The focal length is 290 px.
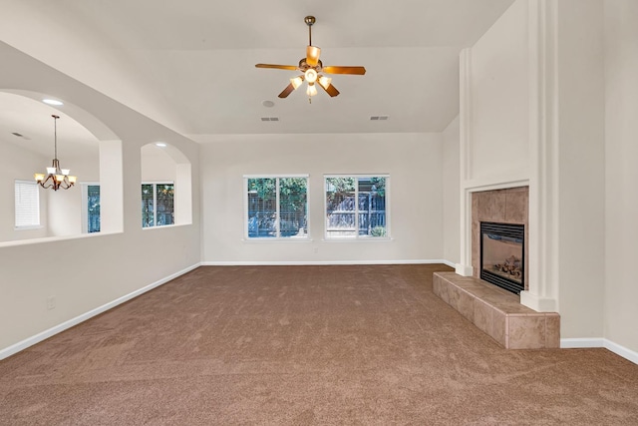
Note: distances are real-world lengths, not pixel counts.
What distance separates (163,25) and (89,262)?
315 cm

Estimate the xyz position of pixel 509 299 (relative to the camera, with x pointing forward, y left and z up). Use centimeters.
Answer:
(295, -197, -90)

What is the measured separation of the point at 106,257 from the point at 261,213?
3.37m

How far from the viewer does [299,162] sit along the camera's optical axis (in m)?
6.57

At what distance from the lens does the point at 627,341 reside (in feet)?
7.92

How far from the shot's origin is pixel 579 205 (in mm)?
2549

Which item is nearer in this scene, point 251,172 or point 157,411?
point 157,411

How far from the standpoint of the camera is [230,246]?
6.61 metres

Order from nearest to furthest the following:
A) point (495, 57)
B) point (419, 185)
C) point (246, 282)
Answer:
point (495, 57) → point (246, 282) → point (419, 185)

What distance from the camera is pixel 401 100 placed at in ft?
17.7

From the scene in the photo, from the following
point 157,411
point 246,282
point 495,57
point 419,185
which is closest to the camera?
point 157,411

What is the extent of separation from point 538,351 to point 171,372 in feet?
10.2

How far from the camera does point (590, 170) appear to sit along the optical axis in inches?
100

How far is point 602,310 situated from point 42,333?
17.5 feet

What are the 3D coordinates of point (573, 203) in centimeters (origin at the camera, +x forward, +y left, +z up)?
(255, -228, 9)

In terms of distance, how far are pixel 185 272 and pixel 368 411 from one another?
498 centimetres

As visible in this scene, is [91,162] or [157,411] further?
[91,162]

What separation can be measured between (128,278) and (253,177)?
331 cm

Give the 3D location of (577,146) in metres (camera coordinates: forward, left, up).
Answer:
(2.54, -2.30, 0.59)

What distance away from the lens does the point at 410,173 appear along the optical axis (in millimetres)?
6570

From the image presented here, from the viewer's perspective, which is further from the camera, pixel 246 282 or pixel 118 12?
pixel 246 282

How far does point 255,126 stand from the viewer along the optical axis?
20.4 ft

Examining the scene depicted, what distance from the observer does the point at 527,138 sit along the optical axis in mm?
2900
